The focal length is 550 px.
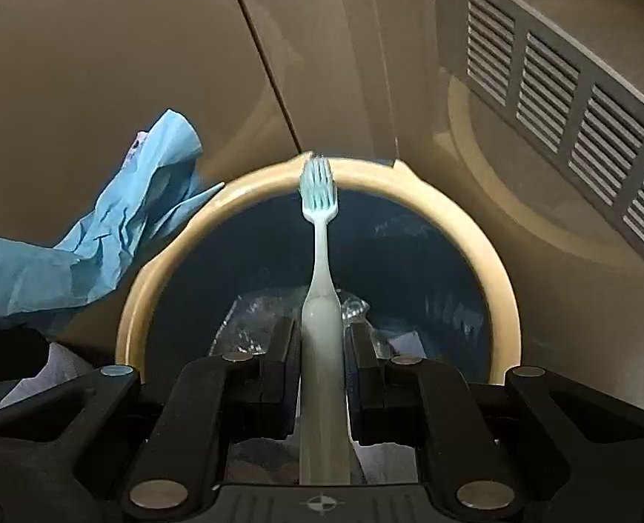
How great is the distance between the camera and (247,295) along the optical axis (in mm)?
513

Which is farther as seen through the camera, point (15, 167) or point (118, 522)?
point (15, 167)

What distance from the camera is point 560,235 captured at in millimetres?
304

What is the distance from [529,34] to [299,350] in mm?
176

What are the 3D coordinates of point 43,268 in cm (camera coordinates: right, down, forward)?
(-10.7, 0.5, 19.4)

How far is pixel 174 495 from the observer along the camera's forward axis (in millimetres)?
58

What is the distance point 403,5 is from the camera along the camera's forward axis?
0.293 metres

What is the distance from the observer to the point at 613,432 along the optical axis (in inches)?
2.84

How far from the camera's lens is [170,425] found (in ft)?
0.242

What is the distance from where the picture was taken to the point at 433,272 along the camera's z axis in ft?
1.431

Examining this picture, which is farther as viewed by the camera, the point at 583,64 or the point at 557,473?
the point at 583,64

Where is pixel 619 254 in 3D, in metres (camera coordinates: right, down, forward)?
(0.152, 0.000, 0.255)

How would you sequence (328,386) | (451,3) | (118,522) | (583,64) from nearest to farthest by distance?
(118,522) → (328,386) → (583,64) → (451,3)

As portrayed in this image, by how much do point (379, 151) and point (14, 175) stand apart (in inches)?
12.72

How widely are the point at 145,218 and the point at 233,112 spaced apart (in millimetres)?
190

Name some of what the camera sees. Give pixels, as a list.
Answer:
- pale toothbrush [321,256]

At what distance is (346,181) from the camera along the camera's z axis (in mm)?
425

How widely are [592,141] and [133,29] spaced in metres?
0.259
